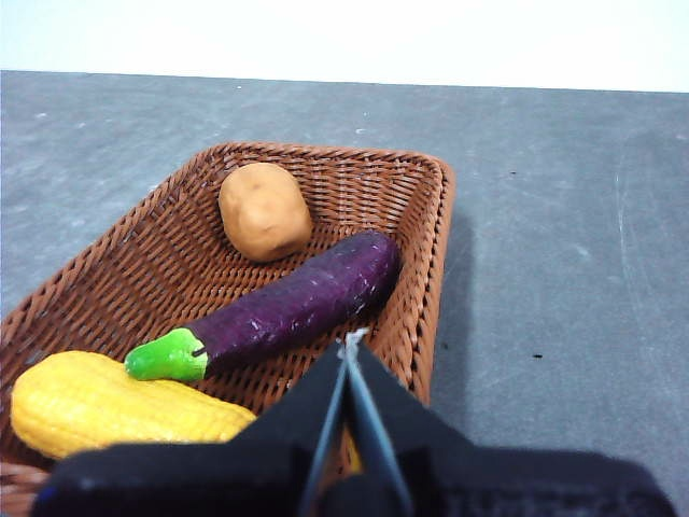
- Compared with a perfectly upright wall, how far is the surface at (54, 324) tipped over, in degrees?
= 20
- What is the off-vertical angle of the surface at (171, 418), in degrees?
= 82
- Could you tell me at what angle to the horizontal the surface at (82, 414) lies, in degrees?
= 19
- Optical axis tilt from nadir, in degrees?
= 54
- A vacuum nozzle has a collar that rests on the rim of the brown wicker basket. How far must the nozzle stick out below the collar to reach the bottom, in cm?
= 5.3
